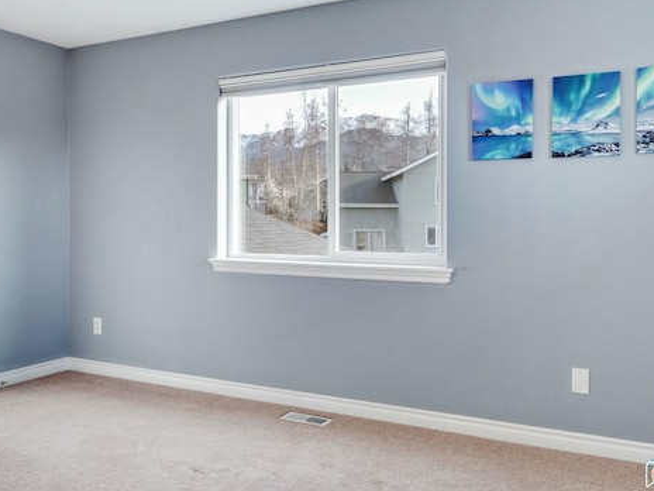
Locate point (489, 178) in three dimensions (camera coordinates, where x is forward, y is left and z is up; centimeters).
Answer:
(330, -83, 34)

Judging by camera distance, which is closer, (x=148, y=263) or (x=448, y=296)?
(x=448, y=296)

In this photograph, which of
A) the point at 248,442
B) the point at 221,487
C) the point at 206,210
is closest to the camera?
the point at 221,487

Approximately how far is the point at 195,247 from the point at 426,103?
1.73 m

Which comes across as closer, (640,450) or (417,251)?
(640,450)

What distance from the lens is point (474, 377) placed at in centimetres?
337

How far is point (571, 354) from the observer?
3157 mm

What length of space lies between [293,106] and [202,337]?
5.27 ft

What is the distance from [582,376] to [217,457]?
1784 mm

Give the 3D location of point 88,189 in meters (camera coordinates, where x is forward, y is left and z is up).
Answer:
(4.51, 1.75, 0.41)

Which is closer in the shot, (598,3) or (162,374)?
(598,3)

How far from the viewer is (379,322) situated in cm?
358

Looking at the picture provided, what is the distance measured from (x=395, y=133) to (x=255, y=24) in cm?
113

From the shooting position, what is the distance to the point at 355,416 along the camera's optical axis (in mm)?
3630

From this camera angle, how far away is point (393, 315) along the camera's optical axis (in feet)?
11.6

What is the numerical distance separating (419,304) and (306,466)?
1.07 meters

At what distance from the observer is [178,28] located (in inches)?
161

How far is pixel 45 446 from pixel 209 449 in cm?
81

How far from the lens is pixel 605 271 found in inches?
121

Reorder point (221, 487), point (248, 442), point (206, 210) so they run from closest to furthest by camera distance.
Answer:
point (221, 487) < point (248, 442) < point (206, 210)

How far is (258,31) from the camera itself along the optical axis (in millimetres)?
3864

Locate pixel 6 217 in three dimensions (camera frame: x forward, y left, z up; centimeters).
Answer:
(414, 217, 18)

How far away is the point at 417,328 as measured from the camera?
3.49 metres
